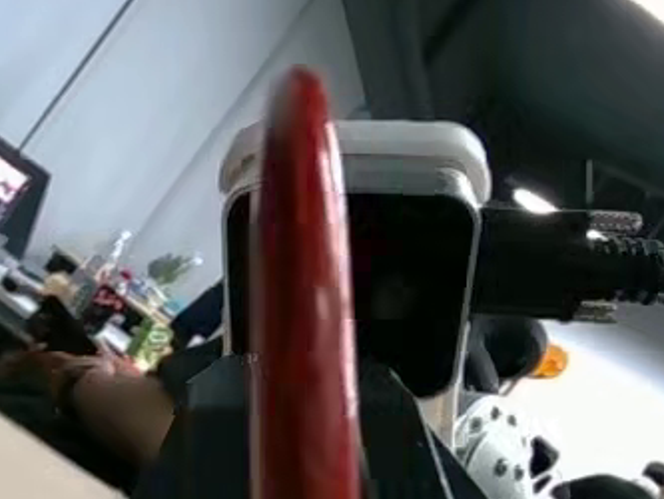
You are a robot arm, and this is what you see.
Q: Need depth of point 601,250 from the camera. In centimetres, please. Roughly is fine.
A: In camera coordinates, point 601,250 has a depth of 15cm.
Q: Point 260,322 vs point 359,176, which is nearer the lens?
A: In the depth comparison of point 260,322 and point 359,176, the closer one is point 260,322.
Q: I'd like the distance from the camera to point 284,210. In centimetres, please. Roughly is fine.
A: Measured from the camera, point 284,210 is 6cm away.
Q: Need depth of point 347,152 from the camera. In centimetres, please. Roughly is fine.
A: The camera sees point 347,152 at a depth of 15cm.
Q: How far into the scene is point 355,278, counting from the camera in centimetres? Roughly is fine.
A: The distance between the lens and point 355,278 is 14cm.
